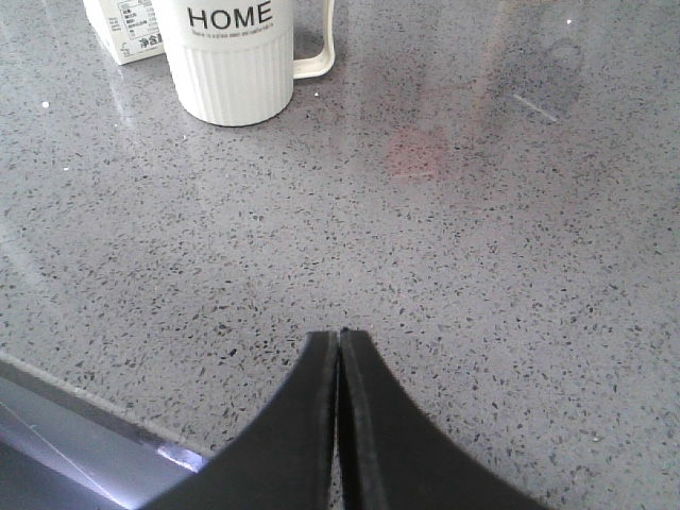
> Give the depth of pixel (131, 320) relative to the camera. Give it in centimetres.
24
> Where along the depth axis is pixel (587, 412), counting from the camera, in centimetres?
22
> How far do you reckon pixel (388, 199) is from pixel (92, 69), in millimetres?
222
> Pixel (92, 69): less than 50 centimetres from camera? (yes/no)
Yes
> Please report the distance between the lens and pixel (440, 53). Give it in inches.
16
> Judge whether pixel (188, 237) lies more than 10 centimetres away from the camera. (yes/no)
Yes
